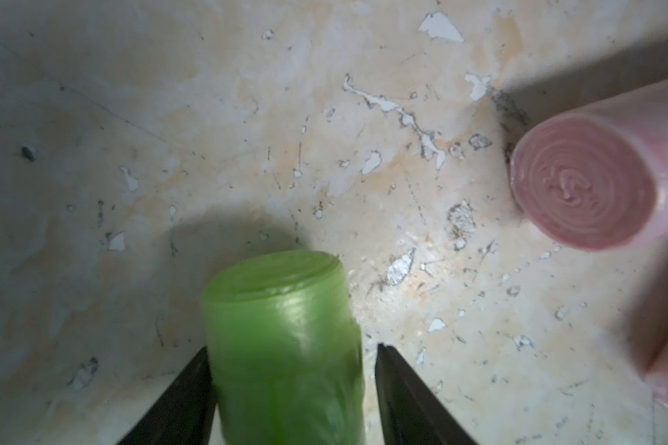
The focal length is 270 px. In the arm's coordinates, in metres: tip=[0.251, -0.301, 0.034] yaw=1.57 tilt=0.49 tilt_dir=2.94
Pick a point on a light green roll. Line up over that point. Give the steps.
Light green roll: at (286, 341)
Spot straight below the gripper: (303, 359)
Gap right in the image ≈ -0.006 m
Gap up in the image ≈ 0.017 m
Image right, in the arm's axes = (cos(yaw), sin(yaw)) = (cos(1.57), sin(1.57)) = (0.001, 1.000)
Image up, in the arm's axes = (-sin(yaw), cos(yaw)) = (-1.000, 0.001)
Move = gap right × image right + gap up × image up = -0.006 × (0.001, 1.000) + 0.017 × (-1.000, 0.001) = (-0.017, -0.006) m
Target = tip + move = (0.251, -0.301) + (-0.017, -0.006) = (0.234, -0.307) m
Distance to move = √((-0.017)² + (-0.006)²) = 0.018 m
Lined up before the move (within 0.02 m)? 0.018 < 0.02, so yes
